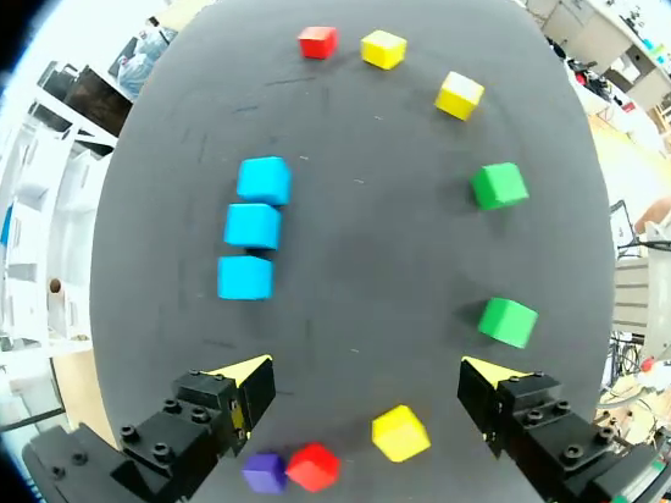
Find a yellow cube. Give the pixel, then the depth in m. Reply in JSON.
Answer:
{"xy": [401, 432], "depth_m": 0.146}

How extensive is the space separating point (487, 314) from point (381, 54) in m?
0.263

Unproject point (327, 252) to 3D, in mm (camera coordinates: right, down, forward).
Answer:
(-6, 0, 201)

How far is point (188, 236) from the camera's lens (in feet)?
0.726

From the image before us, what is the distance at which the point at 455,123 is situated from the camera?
0.663 feet

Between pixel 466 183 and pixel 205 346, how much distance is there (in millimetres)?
274

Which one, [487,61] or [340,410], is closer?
[340,410]

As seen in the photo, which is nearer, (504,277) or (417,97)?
(504,277)

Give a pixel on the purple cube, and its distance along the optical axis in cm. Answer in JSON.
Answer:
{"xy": [265, 471], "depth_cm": 15.5}

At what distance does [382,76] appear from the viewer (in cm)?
21.9

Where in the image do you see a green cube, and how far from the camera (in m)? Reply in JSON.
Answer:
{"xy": [506, 320], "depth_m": 0.147}

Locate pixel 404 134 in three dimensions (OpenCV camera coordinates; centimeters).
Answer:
(5.8, -10.5, 20.6)

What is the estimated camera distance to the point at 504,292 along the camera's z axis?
17.7cm

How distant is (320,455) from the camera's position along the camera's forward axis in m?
0.165

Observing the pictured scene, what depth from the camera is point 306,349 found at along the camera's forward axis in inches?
7.58

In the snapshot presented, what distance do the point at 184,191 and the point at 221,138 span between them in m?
0.065

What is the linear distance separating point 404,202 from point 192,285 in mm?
203

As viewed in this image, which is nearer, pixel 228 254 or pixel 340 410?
pixel 340 410

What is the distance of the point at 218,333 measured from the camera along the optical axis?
0.671 feet

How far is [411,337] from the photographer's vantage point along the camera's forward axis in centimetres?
18.3

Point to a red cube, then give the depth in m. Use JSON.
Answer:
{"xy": [315, 466], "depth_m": 0.151}
